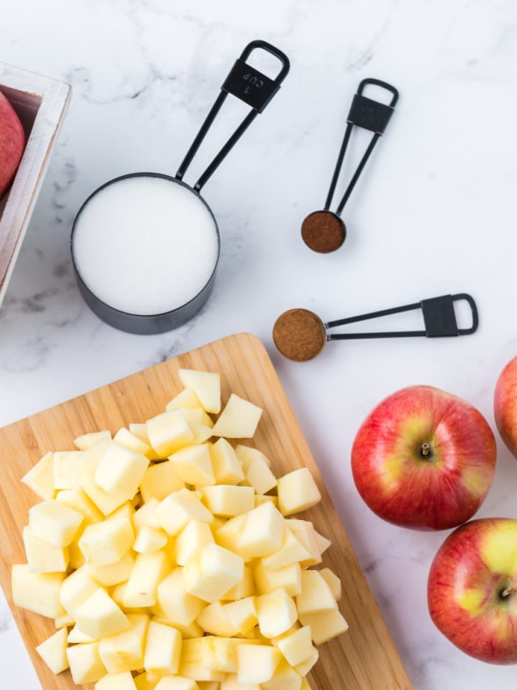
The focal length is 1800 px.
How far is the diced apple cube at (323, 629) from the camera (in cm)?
99.8
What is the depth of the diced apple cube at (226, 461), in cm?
100.0
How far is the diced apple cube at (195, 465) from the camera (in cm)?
99.1
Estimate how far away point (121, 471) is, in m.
0.98
